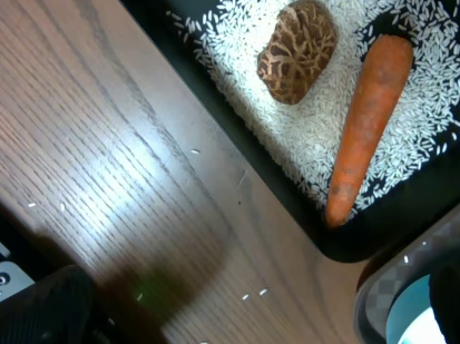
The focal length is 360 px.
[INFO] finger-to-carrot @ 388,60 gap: 16.9 cm
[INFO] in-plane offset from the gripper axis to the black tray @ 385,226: 8.7 cm to the right, then 8.2 cm down
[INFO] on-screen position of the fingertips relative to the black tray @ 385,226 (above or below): below
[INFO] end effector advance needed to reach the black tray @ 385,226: 13.3 cm
